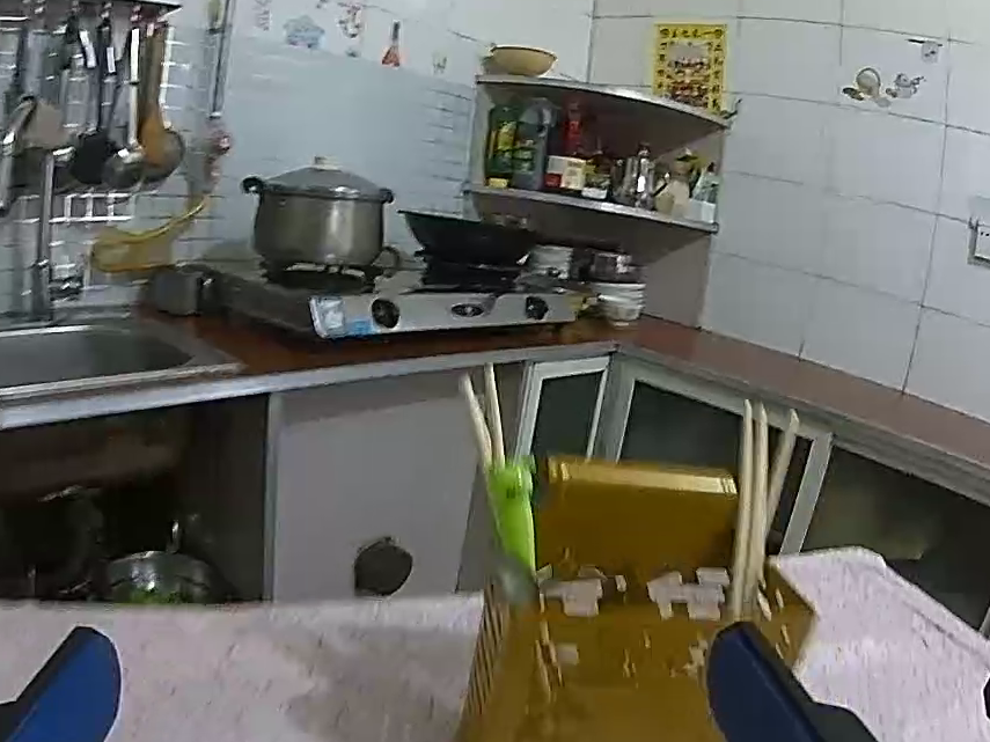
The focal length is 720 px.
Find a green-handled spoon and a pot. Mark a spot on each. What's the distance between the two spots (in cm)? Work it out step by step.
Green-handled spoon: pixel (513, 518), depth ~ 32.0 cm
Pot: pixel (317, 217), depth ~ 121.5 cm
Difference across the image ~ 46.8 cm
Depth difference = 121.5 - 32.0 = 89.5 cm
Distance = sqrt(difference across the image**2 + depth difference**2) = sqrt(46.8**2 + 89.5**2) = 101.0 cm
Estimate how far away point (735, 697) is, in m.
0.097
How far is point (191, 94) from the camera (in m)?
1.339
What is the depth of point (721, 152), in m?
1.872
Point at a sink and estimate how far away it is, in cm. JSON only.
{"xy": [39, 361], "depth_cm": 99.6}
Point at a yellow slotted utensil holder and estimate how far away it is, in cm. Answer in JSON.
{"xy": [601, 703], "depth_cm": 30.3}
